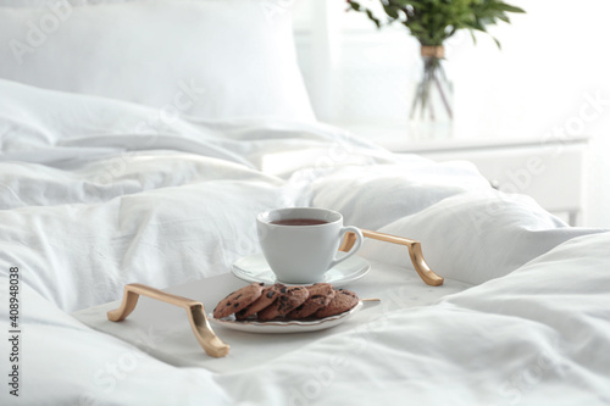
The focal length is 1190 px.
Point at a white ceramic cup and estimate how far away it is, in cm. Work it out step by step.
Position in the image: (304, 243)
Opposite edges: (260, 242), (361, 244)
Span in the image = sqrt((361 - 260)^2 + (244 - 242)^2) = 101 px
Physical span: about 11.2 cm
Distance from the camera = focal length * physical span / span in the image = 1190 * 11.2 / 101 = 132.0 cm
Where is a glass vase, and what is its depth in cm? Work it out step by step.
Position in the image: (432, 99)
Opposite edges: (430, 139), (434, 46)
Span in the image = sqrt((434 - 430)^2 + (139 - 46)^2) = 93 px
Physical span: about 23.8 cm
Distance from the camera = focal length * physical span / span in the image = 1190 * 23.8 / 93 = 304.5 cm
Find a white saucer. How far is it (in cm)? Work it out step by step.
Position in the image: (269, 277)
Opposite edges: (232, 270), (367, 271)
Span in the image = sqrt((367 - 232)^2 + (271 - 270)^2) = 135 px
Physical span: about 15.7 cm
Distance from the camera = focal length * physical span / span in the image = 1190 * 15.7 / 135 = 138.4 cm
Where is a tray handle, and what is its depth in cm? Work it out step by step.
Position in the image: (178, 301)
Opposite edges: (123, 292), (228, 345)
Span in the image = sqrt((228 - 123)^2 + (345 - 292)^2) = 118 px
Physical span: about 11.5 cm
Distance from the camera = focal length * physical span / span in the image = 1190 * 11.5 / 118 = 116.0 cm
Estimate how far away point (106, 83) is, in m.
2.487
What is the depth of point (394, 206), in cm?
166.8
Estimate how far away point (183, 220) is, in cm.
160.3
